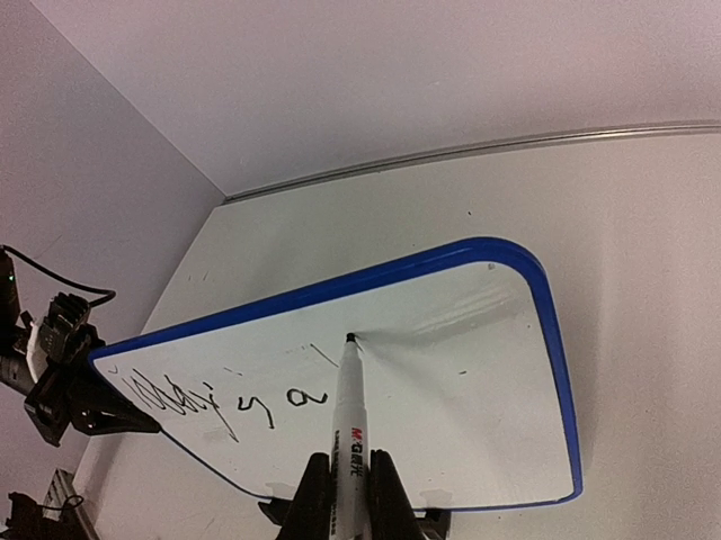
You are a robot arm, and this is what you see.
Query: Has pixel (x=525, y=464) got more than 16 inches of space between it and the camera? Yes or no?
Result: No
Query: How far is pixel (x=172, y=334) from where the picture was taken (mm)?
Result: 176 millimetres
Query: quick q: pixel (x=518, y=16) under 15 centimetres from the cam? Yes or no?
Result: No
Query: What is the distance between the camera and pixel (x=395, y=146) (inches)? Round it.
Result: 23 inches
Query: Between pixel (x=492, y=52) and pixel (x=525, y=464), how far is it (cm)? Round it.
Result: 42 centimetres
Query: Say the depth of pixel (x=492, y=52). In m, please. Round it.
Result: 0.38 metres
